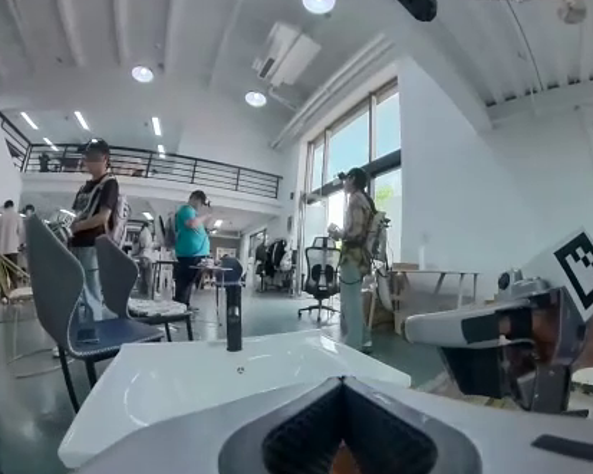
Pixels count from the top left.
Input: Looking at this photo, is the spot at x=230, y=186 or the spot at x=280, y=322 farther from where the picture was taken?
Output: It would be the spot at x=230, y=186.
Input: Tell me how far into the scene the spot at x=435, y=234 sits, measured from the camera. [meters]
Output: 2.20 m or so.
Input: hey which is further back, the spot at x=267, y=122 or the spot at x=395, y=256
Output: The spot at x=267, y=122 is deeper.
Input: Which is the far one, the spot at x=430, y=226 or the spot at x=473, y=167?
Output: The spot at x=430, y=226 is further.
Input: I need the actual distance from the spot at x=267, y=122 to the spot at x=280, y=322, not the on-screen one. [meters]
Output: I'd say 5.79 m.
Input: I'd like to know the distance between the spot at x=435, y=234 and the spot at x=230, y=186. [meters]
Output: Straight line: 5.20 m.
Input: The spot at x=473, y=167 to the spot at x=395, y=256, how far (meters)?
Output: Looks like 1.62 m.
